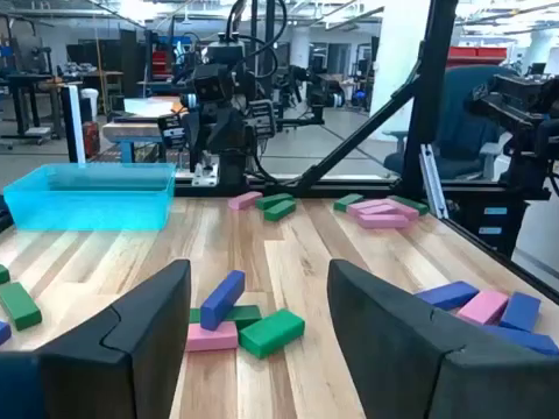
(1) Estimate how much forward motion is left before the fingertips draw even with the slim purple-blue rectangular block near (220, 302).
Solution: Approximately 0.214 m
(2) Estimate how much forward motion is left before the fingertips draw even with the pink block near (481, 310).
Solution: Approximately 0.229 m
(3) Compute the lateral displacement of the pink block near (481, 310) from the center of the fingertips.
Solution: 0.246 m to the right
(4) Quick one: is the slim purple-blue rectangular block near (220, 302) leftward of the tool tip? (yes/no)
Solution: Yes
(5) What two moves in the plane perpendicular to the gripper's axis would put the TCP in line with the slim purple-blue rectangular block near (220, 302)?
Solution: 0.019 m to the left, 0.148 m down
